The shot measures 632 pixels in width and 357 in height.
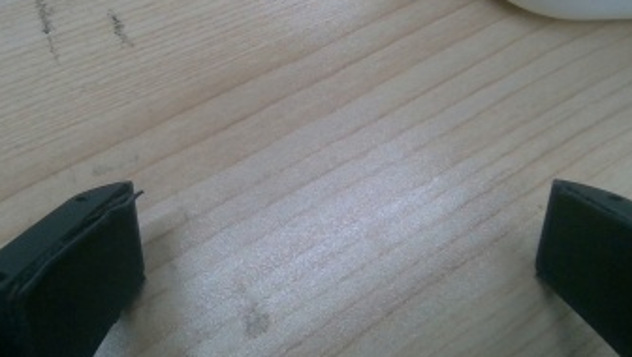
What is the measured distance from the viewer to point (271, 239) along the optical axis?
4.03 inches

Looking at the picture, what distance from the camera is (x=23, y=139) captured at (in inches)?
4.33

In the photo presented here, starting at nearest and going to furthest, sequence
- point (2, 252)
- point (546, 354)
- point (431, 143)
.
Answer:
1. point (2, 252)
2. point (546, 354)
3. point (431, 143)

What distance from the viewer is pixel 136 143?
0.11 meters

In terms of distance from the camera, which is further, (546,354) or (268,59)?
(268,59)

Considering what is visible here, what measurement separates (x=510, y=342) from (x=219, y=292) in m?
0.07

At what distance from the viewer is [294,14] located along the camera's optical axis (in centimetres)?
13.4

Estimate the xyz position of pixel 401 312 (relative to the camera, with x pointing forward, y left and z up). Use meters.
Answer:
(0.096, -0.020, -0.031)

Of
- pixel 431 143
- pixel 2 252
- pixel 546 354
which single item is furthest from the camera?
pixel 431 143

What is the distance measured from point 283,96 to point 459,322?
0.248 feet

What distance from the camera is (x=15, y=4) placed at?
0.13 meters

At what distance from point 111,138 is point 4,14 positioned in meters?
0.07

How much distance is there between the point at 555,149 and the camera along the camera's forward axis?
0.381ft

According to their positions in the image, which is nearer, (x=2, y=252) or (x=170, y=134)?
(x=2, y=252)

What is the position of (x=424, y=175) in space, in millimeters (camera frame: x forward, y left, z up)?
(111, -29, 1)

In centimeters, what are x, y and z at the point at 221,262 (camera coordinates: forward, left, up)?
(9.9, 2.3, -2.0)

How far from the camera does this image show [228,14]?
13.3 centimetres

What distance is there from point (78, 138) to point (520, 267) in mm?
121

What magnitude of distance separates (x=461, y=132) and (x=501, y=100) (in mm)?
17

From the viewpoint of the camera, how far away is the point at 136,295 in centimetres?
9.5

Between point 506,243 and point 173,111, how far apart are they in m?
0.10

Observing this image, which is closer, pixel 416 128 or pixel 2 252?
pixel 2 252

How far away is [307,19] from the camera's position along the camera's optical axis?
0.437 ft
